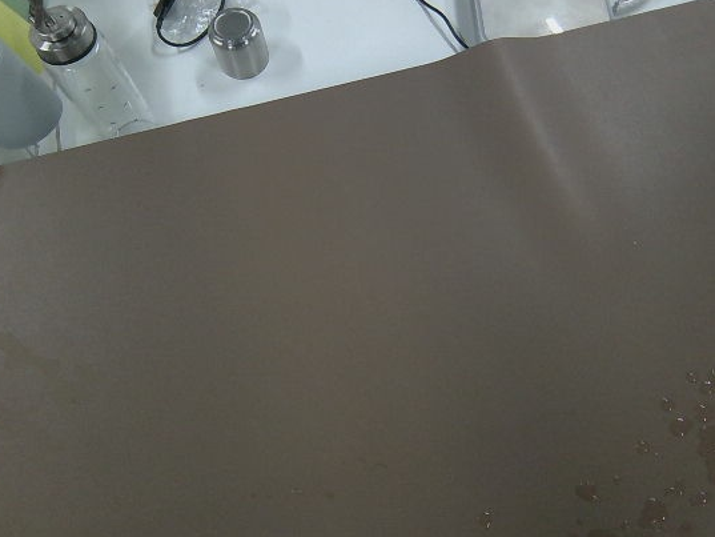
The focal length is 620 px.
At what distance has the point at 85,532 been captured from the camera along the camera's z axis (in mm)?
430

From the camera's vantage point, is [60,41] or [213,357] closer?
[213,357]

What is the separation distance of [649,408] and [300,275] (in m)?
0.274

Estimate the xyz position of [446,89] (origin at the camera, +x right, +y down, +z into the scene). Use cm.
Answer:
(7.8, -15.7, 54.4)

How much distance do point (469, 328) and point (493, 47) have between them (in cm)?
25.7

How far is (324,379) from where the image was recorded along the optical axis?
0.458 meters

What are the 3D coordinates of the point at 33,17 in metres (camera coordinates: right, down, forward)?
(-0.261, -0.202, 0.505)

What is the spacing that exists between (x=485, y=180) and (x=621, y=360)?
17.6 cm

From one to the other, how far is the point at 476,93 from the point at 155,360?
1.136 ft

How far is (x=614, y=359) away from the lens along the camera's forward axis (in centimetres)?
44.9

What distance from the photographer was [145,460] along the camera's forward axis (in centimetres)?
44.5

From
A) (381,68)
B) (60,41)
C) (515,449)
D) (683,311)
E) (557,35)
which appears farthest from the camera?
(381,68)

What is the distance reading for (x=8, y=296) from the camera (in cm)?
50.1

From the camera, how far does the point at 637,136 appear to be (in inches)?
20.28

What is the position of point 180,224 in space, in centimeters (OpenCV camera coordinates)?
(-14.6, -3.6, 51.4)

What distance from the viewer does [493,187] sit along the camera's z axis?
1.664 ft

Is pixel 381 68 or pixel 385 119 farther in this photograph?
pixel 381 68

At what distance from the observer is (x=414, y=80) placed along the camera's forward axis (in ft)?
1.807

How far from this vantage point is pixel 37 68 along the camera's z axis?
22.56 inches

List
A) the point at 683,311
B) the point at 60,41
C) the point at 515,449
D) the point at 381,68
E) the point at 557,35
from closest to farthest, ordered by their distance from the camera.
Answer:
the point at 515,449 < the point at 683,311 < the point at 60,41 < the point at 557,35 < the point at 381,68

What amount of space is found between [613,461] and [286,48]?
54.0 cm

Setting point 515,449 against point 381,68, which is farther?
point 381,68

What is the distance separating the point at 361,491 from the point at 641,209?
0.307 meters
